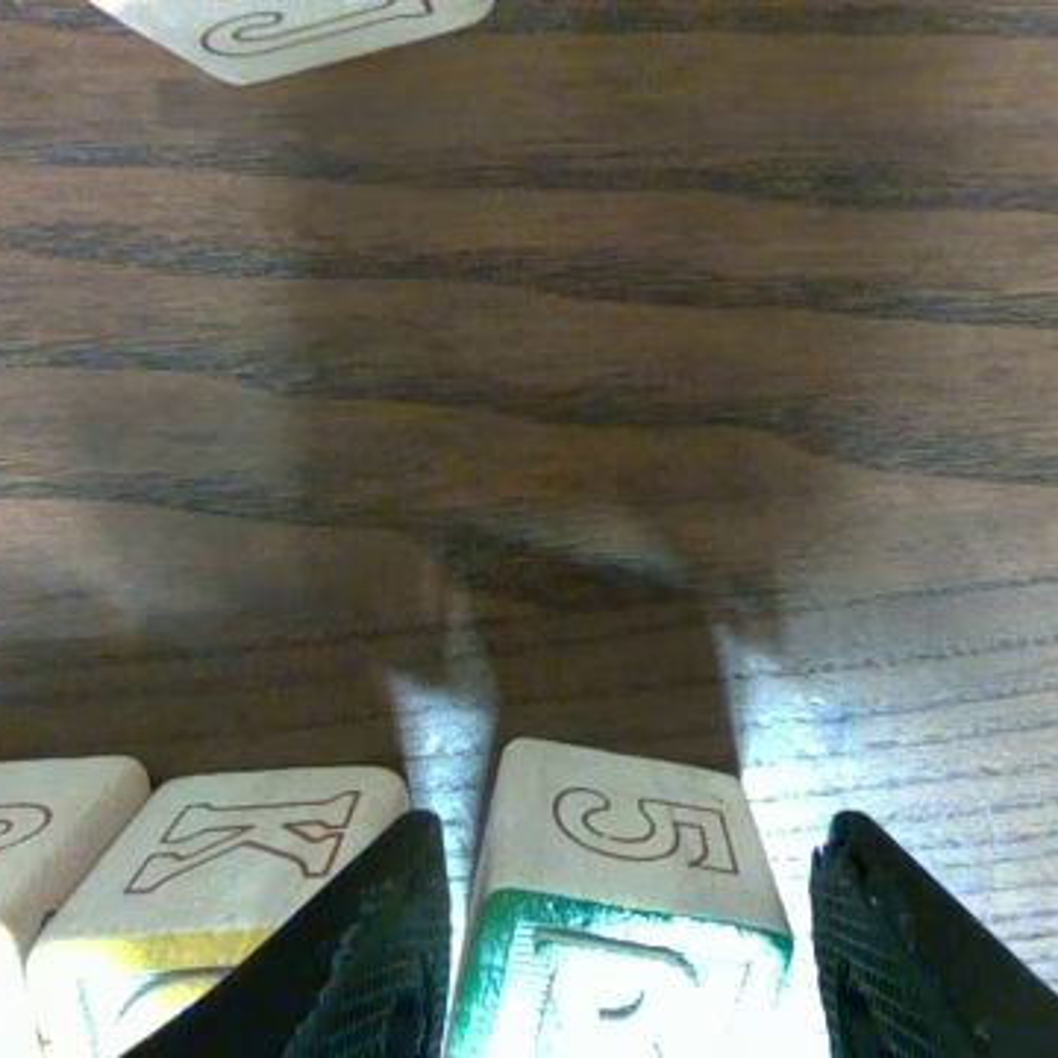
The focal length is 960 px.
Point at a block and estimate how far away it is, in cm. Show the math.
Location: (633, 941)
Endpoints: (475, 894), (789, 941)
Apparent span = sqrt((789 - 475)**2 + (941 - 894)**2) = 317 px
True span ~ 3.0 cm
Depth = focal length * true span / apparent span = 960 * 3.0 / 317 = 9.1 cm
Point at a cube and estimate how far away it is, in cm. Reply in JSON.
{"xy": [242, 839], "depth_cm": 10.0}
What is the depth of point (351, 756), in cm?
11.5
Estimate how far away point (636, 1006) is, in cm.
9.1
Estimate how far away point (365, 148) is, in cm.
9.8
